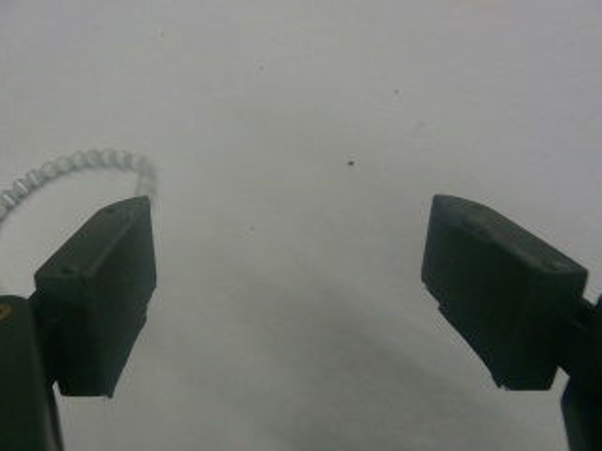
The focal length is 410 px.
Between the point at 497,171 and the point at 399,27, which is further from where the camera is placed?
the point at 399,27

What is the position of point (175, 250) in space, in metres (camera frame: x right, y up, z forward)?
(-0.043, -0.009, 0.136)

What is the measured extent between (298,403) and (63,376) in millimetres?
68

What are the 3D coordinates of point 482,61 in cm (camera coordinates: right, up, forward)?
(8.3, 7.6, 19.8)

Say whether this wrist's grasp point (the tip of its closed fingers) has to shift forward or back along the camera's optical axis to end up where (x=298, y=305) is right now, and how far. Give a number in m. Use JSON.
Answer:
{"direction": "forward", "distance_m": 0.018}

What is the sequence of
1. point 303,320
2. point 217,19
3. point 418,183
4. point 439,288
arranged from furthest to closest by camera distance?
1. point 217,19
2. point 418,183
3. point 303,320
4. point 439,288

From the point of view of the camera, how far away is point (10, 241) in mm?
131

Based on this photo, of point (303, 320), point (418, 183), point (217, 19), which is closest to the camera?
point (303, 320)

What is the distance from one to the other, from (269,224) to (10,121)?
118 millimetres

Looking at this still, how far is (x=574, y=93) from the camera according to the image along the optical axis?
0.630ft

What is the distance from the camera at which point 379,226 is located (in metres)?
0.15

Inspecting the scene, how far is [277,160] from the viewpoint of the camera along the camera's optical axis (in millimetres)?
158

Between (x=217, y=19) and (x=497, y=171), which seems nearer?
(x=497, y=171)

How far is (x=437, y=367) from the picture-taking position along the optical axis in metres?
0.13

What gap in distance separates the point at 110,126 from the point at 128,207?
3.42 inches

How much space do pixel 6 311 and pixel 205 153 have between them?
0.341ft

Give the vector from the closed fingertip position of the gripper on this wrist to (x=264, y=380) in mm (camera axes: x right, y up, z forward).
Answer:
(-8, -37, 6)

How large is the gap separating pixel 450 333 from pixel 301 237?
56 mm

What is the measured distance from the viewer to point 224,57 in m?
0.18

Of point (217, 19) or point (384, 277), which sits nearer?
point (384, 277)

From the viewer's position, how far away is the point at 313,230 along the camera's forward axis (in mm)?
145

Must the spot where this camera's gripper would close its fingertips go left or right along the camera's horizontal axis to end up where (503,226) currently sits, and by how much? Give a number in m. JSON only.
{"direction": "right", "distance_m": 0.044}

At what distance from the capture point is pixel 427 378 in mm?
124

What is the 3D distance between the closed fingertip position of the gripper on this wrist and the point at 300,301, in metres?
0.03

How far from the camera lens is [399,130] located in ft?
0.56

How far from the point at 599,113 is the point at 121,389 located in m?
0.21

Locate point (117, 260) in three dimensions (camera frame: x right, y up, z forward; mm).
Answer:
(-35, -7, 75)
